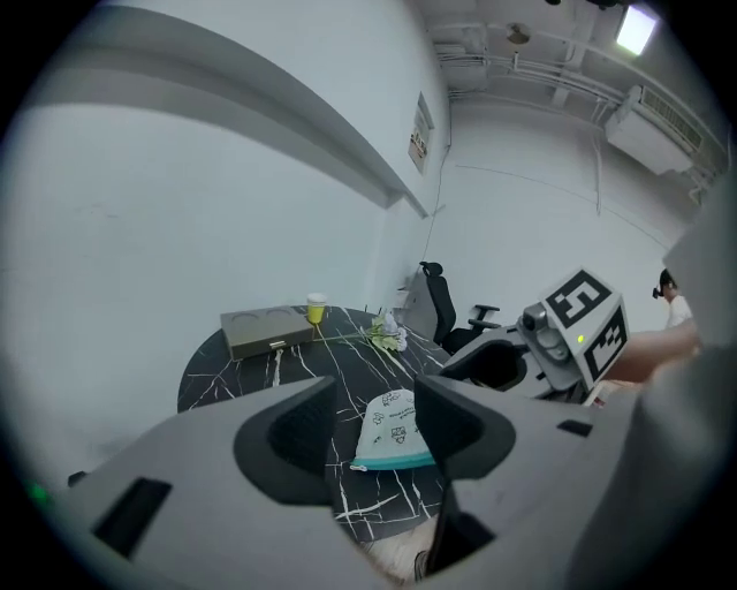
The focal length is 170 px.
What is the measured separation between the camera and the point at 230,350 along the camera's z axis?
0.34 metres

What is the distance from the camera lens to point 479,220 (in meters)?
1.54

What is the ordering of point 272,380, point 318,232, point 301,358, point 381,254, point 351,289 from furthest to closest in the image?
point 381,254 > point 351,289 > point 318,232 > point 301,358 > point 272,380

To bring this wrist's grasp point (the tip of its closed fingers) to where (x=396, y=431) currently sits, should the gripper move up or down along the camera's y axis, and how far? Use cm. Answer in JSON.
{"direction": "down", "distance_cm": 17.8}

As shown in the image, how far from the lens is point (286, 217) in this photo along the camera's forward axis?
58.4 centimetres

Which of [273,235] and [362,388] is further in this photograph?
[273,235]

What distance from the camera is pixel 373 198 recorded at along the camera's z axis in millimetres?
1049

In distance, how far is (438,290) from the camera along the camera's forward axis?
154.7 cm

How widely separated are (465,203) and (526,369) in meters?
1.95

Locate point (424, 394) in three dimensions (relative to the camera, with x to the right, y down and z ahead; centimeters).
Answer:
(2.7, 5.3, 8.0)

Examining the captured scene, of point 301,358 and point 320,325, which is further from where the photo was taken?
point 320,325

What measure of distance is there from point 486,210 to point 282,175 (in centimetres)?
182.8

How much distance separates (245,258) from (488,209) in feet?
6.63

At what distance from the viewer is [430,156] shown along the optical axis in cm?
128.7

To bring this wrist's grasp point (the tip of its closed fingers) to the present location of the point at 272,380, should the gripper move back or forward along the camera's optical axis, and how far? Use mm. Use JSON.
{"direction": "forward", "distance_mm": 224}

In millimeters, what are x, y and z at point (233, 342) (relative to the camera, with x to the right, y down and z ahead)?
(-332, 119, 343)

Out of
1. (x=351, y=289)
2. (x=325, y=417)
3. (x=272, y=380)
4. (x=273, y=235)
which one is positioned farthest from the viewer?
(x=351, y=289)

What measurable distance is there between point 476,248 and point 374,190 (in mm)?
1210

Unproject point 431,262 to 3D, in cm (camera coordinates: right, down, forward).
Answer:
(64.8, -34.1, 184.4)

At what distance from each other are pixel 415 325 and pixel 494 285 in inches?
38.13

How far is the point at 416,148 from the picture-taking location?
1.07 meters

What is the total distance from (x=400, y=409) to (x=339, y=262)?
810 mm

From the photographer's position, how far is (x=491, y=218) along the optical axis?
1.48 metres

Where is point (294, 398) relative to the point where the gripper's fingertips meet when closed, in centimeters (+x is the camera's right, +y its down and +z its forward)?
(-4.2, -0.8, -4.5)

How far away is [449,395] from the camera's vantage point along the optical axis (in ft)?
0.22

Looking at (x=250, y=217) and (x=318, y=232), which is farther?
(x=318, y=232)

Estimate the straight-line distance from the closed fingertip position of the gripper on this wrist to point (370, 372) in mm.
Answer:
372
